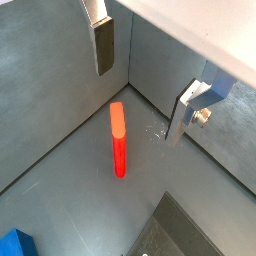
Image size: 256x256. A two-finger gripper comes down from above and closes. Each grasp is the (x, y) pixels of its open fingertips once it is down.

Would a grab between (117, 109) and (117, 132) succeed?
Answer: No

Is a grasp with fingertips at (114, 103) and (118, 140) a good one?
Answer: No

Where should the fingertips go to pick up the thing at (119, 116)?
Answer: [[105, 137], [131, 133]]

